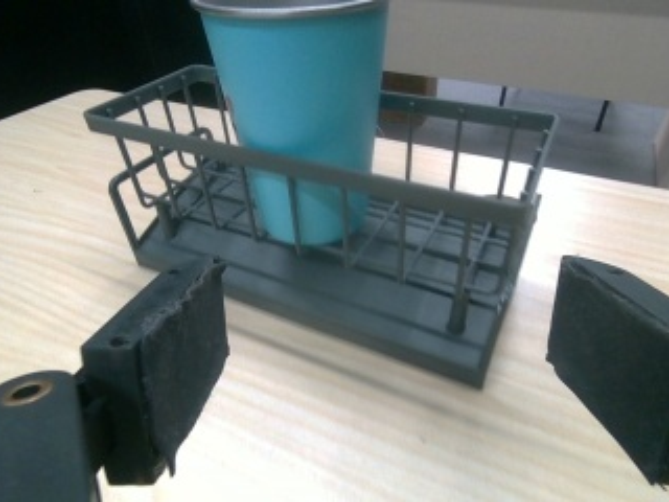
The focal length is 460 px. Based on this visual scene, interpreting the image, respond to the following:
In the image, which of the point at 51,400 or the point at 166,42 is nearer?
the point at 51,400

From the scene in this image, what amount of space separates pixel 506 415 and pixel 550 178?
23.3cm

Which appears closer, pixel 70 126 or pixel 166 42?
pixel 70 126

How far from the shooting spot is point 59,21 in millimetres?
1129

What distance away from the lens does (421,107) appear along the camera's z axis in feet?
0.811

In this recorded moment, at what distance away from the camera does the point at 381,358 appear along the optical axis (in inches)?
9.46

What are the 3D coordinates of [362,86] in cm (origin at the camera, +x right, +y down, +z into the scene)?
(1.2, -6.8, 18.8)

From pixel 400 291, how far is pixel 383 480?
9.4 centimetres

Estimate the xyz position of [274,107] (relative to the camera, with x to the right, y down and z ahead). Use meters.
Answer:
(-0.024, -0.058, 0.185)

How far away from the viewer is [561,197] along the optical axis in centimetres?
34.9

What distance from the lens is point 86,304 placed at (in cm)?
28.4

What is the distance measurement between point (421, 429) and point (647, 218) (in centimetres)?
24.5

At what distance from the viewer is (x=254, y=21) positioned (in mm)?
162

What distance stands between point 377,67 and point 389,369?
146mm

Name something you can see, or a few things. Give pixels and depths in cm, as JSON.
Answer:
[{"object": "cup", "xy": [295, 116], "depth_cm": 18.6}, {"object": "basket", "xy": [323, 183], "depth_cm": 19.4}]

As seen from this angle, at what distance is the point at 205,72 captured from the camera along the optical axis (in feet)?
0.989

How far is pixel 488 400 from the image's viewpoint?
8.56 inches

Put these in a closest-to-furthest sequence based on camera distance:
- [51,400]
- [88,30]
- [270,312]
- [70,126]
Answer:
1. [51,400]
2. [270,312]
3. [70,126]
4. [88,30]
